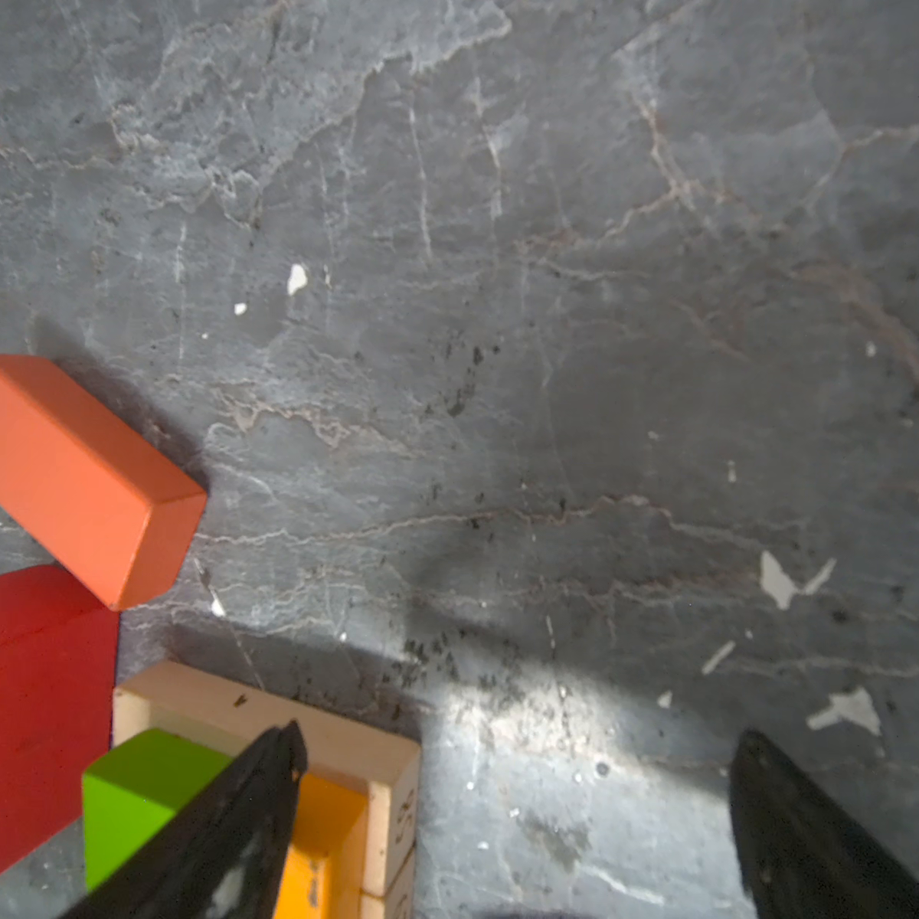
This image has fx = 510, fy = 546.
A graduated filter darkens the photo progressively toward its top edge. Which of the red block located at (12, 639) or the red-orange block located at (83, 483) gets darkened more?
the red-orange block
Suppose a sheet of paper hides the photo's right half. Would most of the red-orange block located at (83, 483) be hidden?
no
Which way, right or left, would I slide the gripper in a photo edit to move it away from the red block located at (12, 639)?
right
